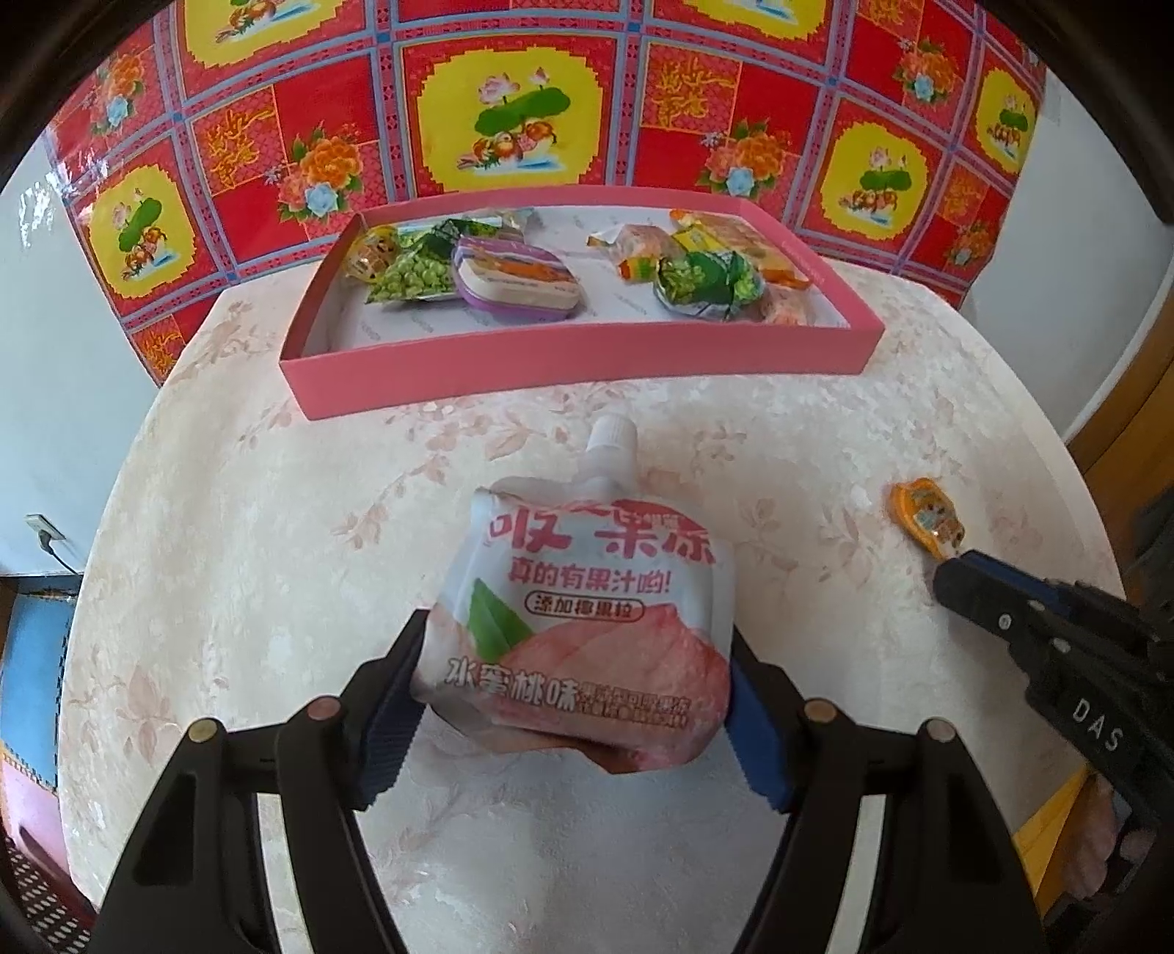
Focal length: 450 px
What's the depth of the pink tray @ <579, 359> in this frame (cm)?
Roughly 16.9 cm

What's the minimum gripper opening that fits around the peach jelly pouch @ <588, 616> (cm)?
Roughly 6.7 cm

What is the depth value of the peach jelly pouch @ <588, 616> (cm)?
Roughly 9.4 cm

